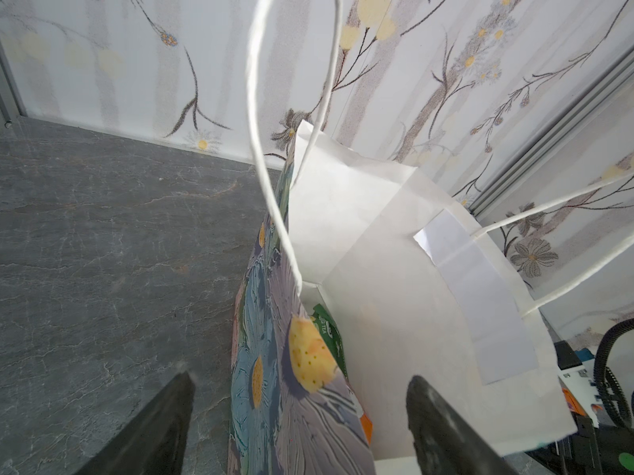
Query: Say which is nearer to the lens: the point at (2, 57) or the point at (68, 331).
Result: From the camera's viewpoint, the closer of the point at (2, 57) and the point at (68, 331) is the point at (68, 331).
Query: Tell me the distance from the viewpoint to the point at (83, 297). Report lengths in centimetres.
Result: Seen from the camera, the point at (83, 297) lies at a depth of 30.0 cm.
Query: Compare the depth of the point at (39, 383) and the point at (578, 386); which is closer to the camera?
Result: When the point at (39, 383) and the point at (578, 386) are compared by distance to the camera, the closer is the point at (39, 383).
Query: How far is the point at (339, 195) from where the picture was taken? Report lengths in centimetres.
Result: From the lens, the point at (339, 195) is about 24.4 cm away.
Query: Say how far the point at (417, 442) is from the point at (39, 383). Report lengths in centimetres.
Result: As the crow flies, the point at (417, 442) to the point at (39, 383) is 34.8 cm.
